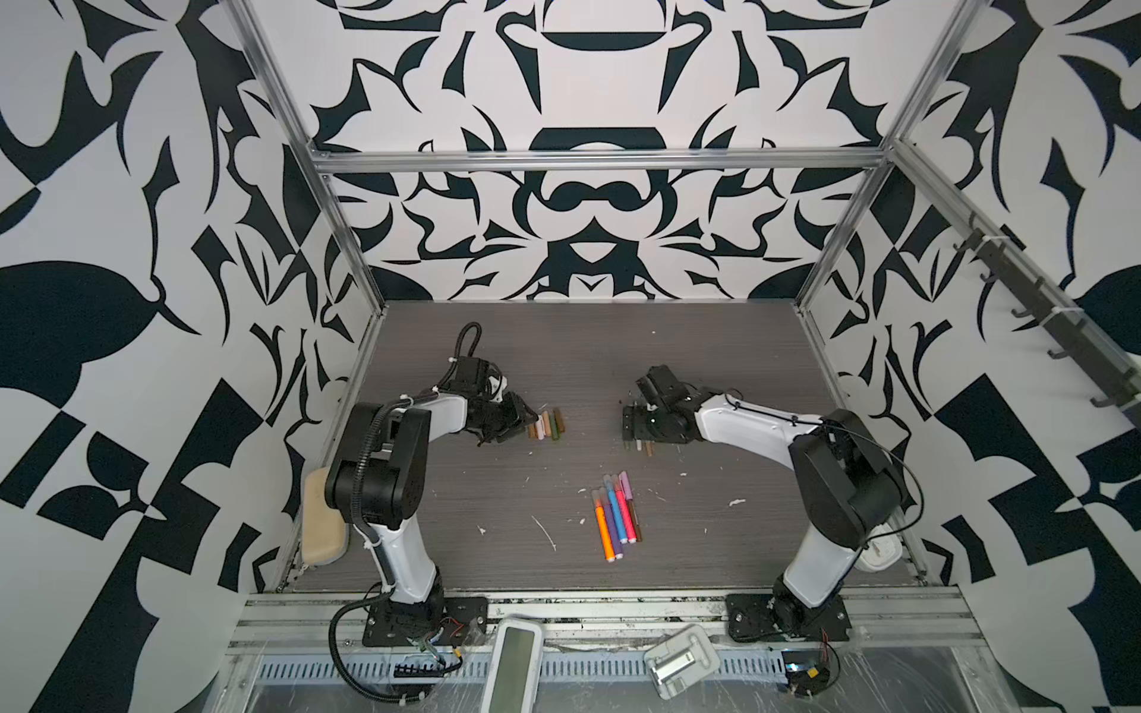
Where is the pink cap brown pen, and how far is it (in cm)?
(627, 488), 89.3 cm
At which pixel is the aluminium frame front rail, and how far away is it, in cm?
(568, 621), 76.3 cm
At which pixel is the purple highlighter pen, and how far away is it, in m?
(609, 520), 0.851 m
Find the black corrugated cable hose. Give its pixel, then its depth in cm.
(384, 588), 61.9 cm
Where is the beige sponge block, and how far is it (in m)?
(320, 546), 0.801 m
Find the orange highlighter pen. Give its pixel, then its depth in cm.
(604, 535), 83.6 cm
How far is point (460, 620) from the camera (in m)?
0.75
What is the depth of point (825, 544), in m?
0.55
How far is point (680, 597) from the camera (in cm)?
78.7
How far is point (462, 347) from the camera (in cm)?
84.1
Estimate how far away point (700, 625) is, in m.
0.75
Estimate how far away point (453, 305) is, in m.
1.25
